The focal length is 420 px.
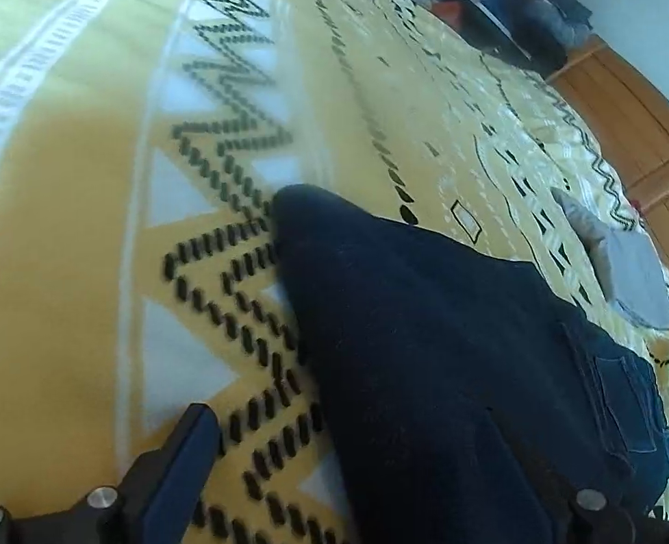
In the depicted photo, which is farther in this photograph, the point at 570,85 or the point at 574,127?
the point at 570,85

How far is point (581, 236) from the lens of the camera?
2.432 feet

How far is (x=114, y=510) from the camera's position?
6.4cm

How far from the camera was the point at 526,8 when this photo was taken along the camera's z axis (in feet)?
4.159

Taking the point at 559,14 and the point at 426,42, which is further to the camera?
the point at 559,14

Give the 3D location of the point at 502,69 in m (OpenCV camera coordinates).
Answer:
(0.560, -0.698, 1.230)

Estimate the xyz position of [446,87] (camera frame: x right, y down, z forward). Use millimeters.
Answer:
(217, -366, 751)

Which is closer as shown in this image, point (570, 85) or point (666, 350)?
point (666, 350)

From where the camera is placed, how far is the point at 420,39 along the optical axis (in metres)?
0.957

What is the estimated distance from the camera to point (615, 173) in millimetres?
991

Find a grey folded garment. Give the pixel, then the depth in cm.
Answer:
[631,277], 76.9 cm

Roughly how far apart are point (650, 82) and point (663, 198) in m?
0.507

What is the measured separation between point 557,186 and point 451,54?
0.503 meters

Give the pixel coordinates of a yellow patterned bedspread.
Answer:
[5,216]

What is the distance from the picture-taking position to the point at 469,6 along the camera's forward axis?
1.292 meters

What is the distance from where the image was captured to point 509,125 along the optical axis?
942 mm

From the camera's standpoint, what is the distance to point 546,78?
145.8 cm

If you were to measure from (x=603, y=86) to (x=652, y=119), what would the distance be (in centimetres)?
25.3

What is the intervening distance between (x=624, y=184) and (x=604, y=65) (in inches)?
22.03
